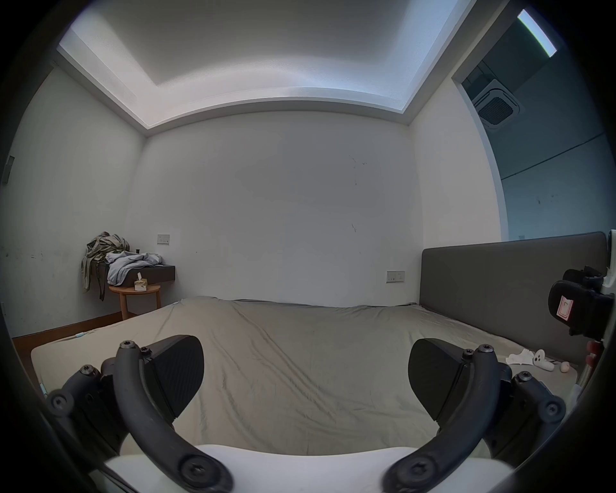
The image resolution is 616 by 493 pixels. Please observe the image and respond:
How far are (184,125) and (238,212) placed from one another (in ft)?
4.74

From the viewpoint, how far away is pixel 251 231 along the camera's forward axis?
1473mm

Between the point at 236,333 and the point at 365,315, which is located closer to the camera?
the point at 236,333

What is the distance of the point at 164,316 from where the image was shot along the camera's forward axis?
808 mm

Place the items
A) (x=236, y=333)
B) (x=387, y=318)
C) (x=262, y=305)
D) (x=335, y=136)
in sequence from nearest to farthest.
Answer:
(x=236, y=333) < (x=387, y=318) < (x=262, y=305) < (x=335, y=136)

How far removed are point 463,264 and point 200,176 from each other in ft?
7.46

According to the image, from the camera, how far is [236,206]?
1.48 m

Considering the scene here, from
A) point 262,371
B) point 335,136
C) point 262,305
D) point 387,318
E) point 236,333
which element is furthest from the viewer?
point 335,136

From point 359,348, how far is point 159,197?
85.85 inches

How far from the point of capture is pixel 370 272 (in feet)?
4.81

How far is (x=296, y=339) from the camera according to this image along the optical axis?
2.663 feet

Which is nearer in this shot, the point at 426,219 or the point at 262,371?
the point at 262,371

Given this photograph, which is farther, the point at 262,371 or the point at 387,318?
the point at 387,318

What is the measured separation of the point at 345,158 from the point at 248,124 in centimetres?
104.8

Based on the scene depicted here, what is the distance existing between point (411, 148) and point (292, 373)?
6.885 feet

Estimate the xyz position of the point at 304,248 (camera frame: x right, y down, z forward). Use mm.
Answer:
(-33, 8, 1471)

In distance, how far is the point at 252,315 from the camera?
1115mm

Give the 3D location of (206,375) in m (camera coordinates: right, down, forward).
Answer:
(-0.332, 0.417, 0.438)

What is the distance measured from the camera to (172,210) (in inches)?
57.74

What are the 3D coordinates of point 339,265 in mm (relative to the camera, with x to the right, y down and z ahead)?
(256, 144, 1467)

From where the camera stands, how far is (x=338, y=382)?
1.573 feet

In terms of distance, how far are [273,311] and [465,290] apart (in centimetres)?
130.2

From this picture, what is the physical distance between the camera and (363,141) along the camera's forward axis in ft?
5.01
